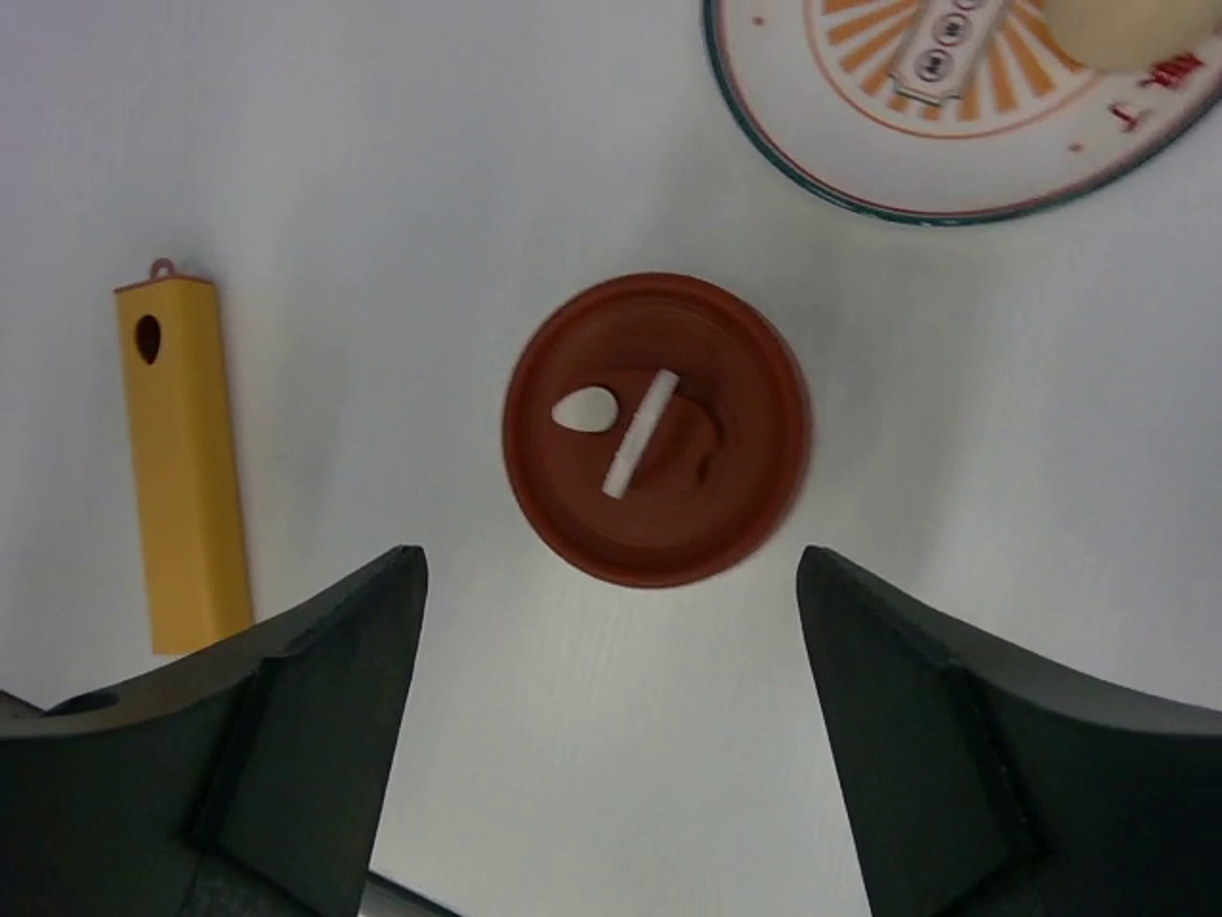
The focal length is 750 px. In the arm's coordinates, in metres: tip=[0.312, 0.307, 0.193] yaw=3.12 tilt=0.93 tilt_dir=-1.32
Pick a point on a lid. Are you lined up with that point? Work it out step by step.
Lid: at (715, 482)
Spot straight below the gripper: (729, 525)
Gap right in the image ≈ -0.005 m
Gap up in the image ≈ 0.015 m
Image right, in the arm's axes = (cos(yaw), sin(yaw)) = (cos(3.12), sin(3.12)) = (-1.000, 0.022)
Image up, in the arm's axes = (-sin(yaw), cos(yaw)) = (-0.022, -1.000)
Move = gap right × image right + gap up × image up = -0.005 × (-1.000, 0.022) + 0.015 × (-0.022, -1.000) = (0.005, -0.015) m
New position = tip + move = (0.312, 0.307) + (0.005, -0.015) = (0.317, 0.292) m
Length of the move = √(0.005² + (-0.015)²) = 0.016 m
Lined up (within 0.02 m)? 0.016 < 0.02, so yes
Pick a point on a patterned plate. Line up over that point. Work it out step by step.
Patterned plate: at (944, 113)
Spot straight below the gripper: (729, 525)
Gap right in the image ≈ 0.074 m
Gap up in the image ≈ 0.155 m
Image right, in the arm's axes = (cos(yaw), sin(yaw)) = (cos(3.12), sin(3.12)) = (-1.000, 0.022)
Image up, in the arm's axes = (-sin(yaw), cos(yaw)) = (-0.022, -1.000)
Move = gap right × image right + gap up × image up = 0.074 × (-1.000, 0.022) + 0.155 × (-0.022, -1.000) = (-0.077, -0.153) m
New position = tip + move = (0.312, 0.307) + (-0.077, -0.153) = (0.235, 0.154) m
Length of the move = √((-0.077)² + (-0.153)²) = 0.171 m
Already lined up (within 0.02 m)? 0.171 ≥ 0.02, so no
